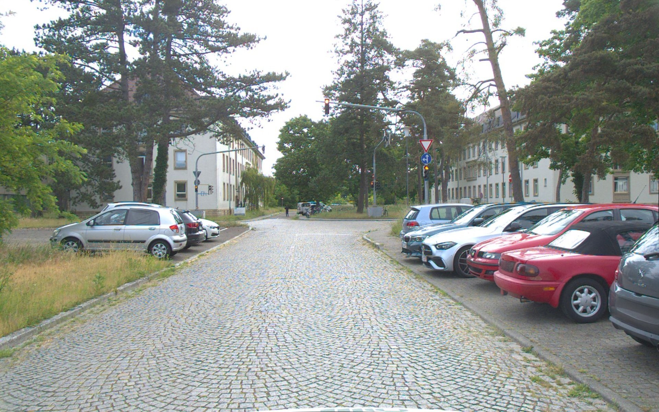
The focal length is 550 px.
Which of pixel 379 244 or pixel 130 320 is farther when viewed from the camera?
pixel 379 244

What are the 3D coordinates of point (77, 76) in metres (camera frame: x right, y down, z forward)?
(-14.89, -6.92, 32.00)

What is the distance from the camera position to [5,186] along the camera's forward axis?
53.3 ft

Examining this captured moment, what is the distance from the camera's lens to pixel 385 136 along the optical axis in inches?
1895

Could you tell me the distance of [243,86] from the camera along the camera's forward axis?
37760 millimetres

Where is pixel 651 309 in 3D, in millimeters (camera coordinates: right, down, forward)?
(2966, 950, 5198)

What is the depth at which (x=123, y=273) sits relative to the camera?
11685 mm

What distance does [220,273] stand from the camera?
12.6m

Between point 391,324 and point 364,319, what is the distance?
450 millimetres

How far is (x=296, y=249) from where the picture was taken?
743 inches

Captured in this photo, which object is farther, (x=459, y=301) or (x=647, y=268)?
(x=459, y=301)

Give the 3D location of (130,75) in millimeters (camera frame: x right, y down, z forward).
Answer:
(-11624, -6931, 31570)

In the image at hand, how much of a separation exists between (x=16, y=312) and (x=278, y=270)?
598cm

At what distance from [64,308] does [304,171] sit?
209 ft

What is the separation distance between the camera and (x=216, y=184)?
64594mm

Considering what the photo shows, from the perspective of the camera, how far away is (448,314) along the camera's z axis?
7.91m

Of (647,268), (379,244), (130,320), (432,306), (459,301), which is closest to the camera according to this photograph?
(647,268)

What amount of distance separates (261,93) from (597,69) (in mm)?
23271

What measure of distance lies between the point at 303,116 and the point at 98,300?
66618 mm

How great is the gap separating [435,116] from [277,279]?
4306cm

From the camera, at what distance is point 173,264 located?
14.7 meters

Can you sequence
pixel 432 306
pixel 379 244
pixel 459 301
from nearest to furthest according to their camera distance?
pixel 432 306, pixel 459 301, pixel 379 244

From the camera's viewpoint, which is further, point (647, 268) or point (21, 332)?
point (21, 332)
